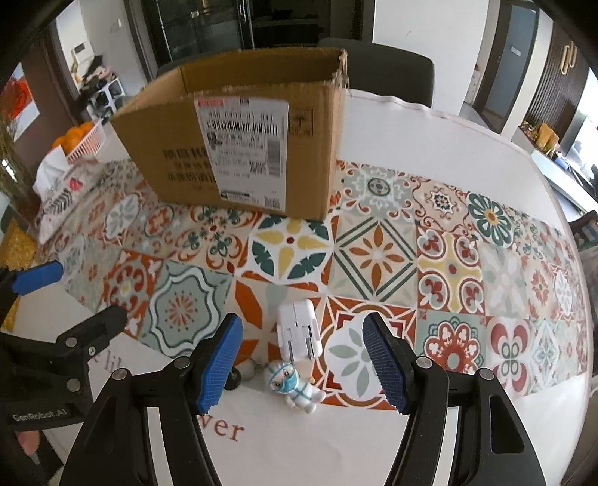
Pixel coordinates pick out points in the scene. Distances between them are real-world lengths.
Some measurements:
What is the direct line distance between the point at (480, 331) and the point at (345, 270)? 16.8 centimeters.
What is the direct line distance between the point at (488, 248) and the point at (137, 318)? 43.5 centimeters.
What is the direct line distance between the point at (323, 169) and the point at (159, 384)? 18.1 centimeters.
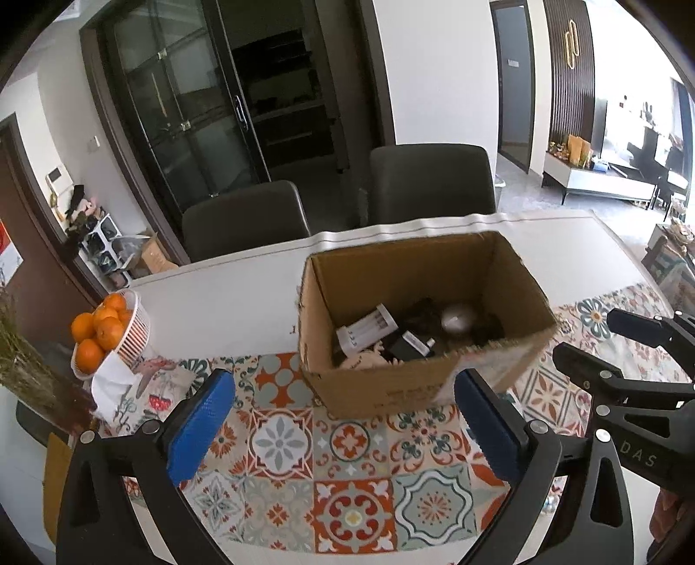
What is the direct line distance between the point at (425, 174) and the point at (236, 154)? 113.9 centimeters.
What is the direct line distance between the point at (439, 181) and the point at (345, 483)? 73.6 centimeters.
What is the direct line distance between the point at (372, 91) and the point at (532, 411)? 151.5 centimeters.
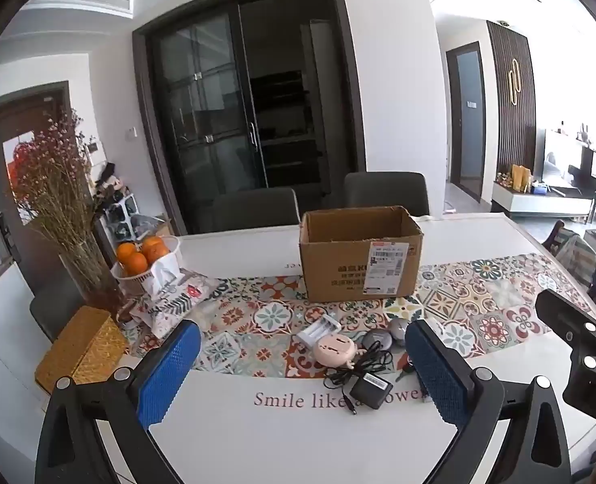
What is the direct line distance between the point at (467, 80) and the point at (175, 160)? 402.0 centimeters.
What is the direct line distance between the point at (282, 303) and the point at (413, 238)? 31.2 centimeters.
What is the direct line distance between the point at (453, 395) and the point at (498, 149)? 310.5 centimeters.
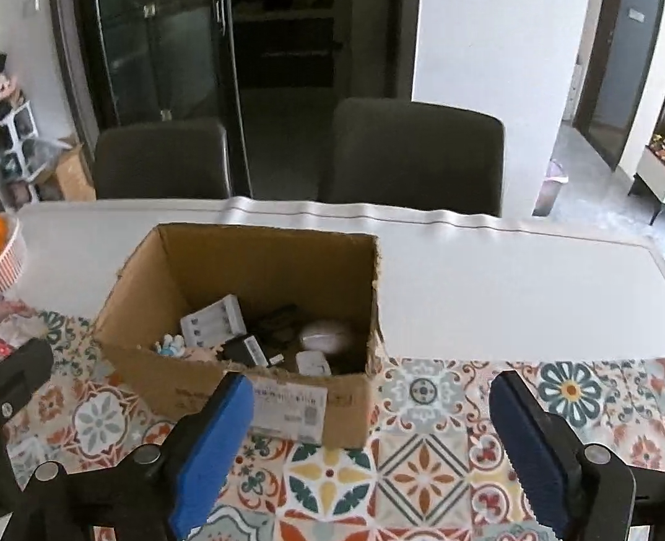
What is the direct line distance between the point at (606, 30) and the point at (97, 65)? 380.8 centimeters.
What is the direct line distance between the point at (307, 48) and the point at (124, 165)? 272.0 centimeters.
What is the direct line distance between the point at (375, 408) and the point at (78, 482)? 34.8 centimeters.
